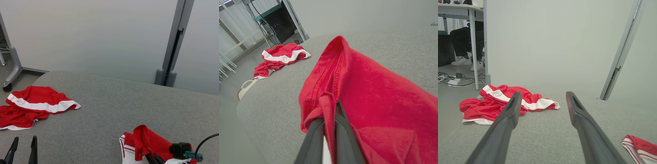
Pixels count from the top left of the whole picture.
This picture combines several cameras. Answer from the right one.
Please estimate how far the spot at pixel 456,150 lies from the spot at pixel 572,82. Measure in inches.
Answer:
It comes to 30.8 inches.
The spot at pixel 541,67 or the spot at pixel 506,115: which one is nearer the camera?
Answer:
The nearer one is the spot at pixel 506,115.
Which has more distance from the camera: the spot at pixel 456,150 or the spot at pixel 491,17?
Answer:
the spot at pixel 491,17
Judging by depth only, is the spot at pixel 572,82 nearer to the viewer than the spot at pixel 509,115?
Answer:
no
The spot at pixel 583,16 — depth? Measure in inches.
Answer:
Roughly 28.6 inches from the viewpoint.
